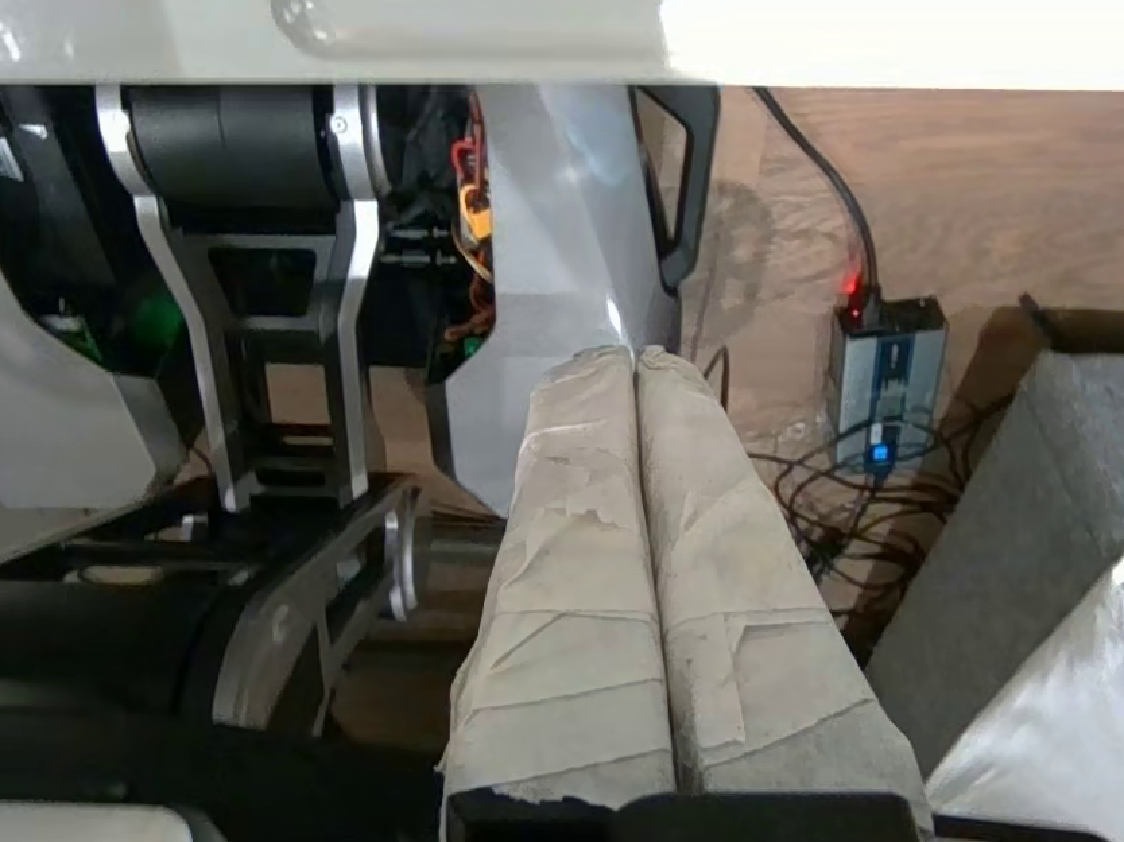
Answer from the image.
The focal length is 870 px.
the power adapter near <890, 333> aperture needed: 0.108 meters
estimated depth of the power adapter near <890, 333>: 0.814 meters
